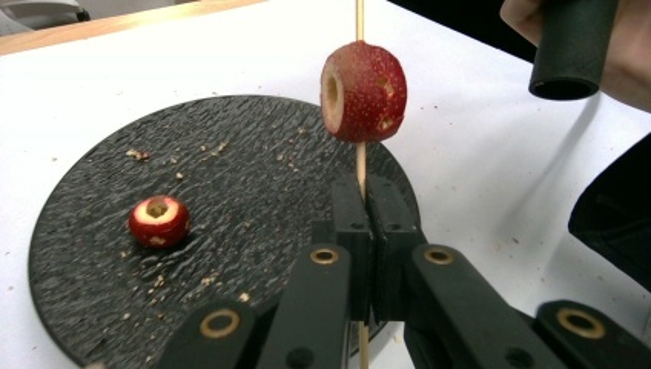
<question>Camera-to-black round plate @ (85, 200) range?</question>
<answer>About 18.6 cm.</answer>
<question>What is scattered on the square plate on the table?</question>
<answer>The plate is round, not square, and it has small crumbs and a red fruit with a hole in it on it.</answer>
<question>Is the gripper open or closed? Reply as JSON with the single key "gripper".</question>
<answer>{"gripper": "closed"}</answer>
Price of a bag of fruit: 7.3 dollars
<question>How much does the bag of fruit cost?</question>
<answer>The bag of fruit costs 7.3 dollars.</answer>
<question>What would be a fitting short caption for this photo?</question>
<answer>Robot gripper holding skewered red fruit</answer>
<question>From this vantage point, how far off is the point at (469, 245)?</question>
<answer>About 21.5 cm from the camera.</answer>
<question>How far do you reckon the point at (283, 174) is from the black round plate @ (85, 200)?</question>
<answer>It's about 11.6 cm.</answer>
